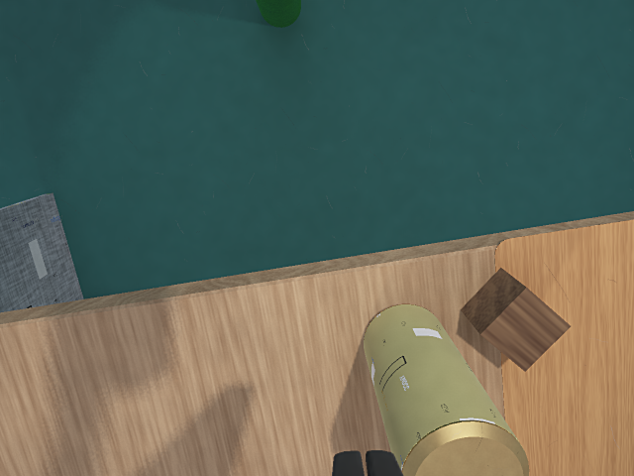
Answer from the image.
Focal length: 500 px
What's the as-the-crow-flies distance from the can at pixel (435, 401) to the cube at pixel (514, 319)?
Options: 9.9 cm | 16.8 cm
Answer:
9.9 cm
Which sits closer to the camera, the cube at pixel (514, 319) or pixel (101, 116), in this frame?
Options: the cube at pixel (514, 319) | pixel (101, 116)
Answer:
the cube at pixel (514, 319)
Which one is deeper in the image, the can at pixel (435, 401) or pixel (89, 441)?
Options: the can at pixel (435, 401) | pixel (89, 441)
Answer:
pixel (89, 441)
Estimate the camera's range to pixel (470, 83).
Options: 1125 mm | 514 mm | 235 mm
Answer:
1125 mm
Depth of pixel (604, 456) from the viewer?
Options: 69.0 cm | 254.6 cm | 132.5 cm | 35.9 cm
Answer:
35.9 cm
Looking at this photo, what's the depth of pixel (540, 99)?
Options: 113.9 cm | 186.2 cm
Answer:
113.9 cm
